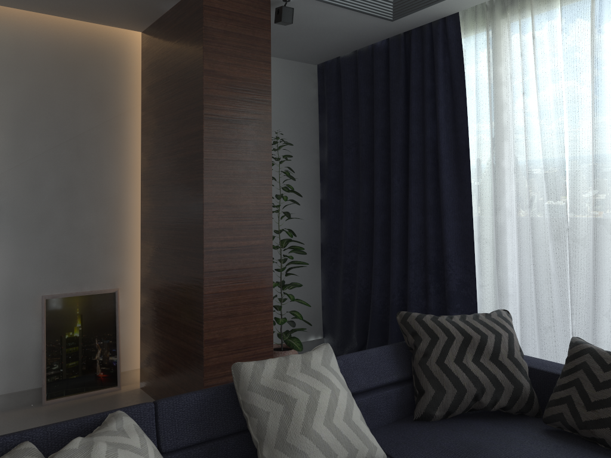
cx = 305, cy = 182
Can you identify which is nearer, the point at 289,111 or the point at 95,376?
the point at 95,376

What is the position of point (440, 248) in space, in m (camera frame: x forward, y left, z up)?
(3.70, -0.95, -0.47)

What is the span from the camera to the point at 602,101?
2.83 m

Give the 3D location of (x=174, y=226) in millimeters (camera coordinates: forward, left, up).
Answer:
(3270, 813, -275)

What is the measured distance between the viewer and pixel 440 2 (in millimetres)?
3348

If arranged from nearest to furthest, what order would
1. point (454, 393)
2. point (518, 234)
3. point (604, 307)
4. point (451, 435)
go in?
point (451, 435) < point (454, 393) < point (604, 307) < point (518, 234)

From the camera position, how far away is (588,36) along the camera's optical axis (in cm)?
295

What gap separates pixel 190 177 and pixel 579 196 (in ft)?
7.27

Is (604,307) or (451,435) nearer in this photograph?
(451,435)

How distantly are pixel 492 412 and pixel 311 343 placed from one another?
236 cm

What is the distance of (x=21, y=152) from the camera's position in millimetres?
3460

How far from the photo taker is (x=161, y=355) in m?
3.40

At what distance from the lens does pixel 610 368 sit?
2.12 metres

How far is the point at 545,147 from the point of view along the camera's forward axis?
10.2 ft

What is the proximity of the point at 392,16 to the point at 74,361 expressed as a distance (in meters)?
3.17

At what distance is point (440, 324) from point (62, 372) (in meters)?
2.53

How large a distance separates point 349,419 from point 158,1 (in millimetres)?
2640

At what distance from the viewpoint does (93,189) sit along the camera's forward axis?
3716 mm

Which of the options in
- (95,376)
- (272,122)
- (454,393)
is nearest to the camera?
(454,393)

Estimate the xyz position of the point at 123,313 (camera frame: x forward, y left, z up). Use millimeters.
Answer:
(3794, 1312, -951)

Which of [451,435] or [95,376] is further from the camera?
[95,376]

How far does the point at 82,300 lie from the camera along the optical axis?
3627 mm

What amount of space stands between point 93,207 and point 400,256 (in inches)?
88.1
